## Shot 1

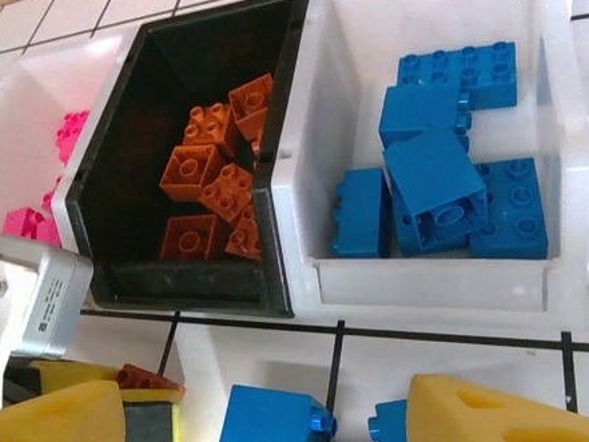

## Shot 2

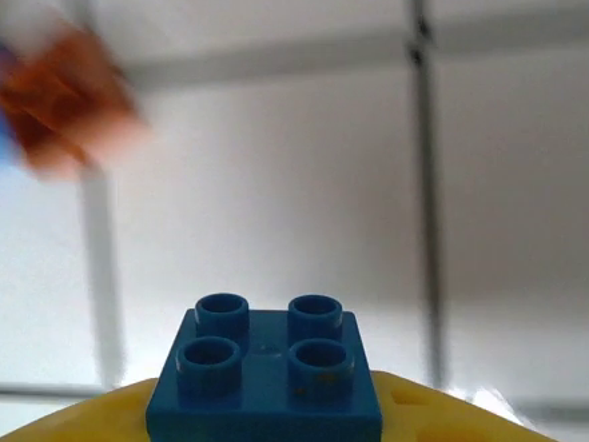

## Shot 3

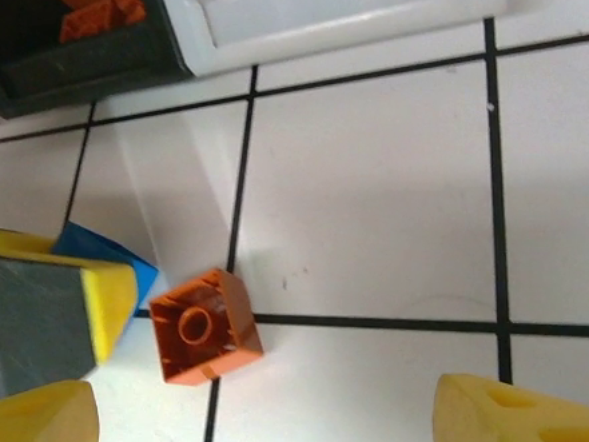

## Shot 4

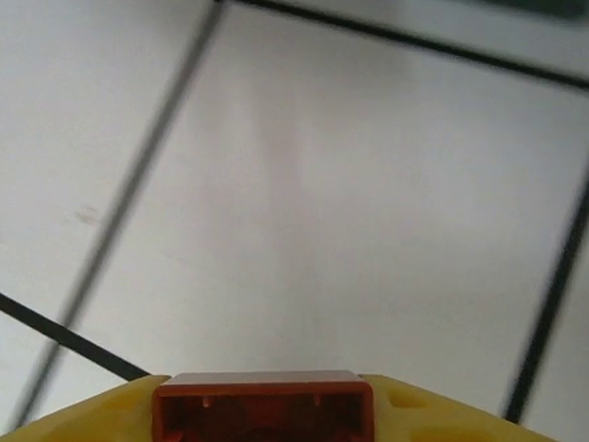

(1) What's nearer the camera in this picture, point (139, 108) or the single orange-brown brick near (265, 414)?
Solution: The single orange-brown brick near (265, 414).
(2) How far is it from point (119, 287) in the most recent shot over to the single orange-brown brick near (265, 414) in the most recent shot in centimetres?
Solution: About 6.6 cm.
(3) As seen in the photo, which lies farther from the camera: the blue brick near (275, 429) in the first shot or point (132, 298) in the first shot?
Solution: Point (132, 298) in the first shot.
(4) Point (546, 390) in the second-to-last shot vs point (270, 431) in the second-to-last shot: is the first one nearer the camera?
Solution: Yes.
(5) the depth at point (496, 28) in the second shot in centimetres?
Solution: About 13.7 cm.
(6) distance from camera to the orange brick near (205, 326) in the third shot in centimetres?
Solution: About 19.0 cm.
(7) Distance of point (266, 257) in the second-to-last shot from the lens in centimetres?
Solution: About 20.8 cm.
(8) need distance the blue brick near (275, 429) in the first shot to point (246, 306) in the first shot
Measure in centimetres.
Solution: About 5.9 cm.
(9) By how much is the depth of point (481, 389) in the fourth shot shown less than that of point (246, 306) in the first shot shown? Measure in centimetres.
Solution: 14.6 cm.
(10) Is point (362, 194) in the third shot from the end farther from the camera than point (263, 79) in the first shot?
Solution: No.
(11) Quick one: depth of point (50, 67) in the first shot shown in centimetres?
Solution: About 37.6 cm.
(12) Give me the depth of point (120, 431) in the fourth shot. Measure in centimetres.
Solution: About 7.0 cm.
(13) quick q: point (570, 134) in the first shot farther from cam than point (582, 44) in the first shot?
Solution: No.
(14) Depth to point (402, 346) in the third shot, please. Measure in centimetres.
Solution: About 17.7 cm.
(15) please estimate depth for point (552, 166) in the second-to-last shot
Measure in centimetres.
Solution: About 17.8 cm.
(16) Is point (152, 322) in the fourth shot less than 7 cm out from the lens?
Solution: No.
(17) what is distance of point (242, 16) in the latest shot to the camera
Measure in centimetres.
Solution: About 14.0 cm.
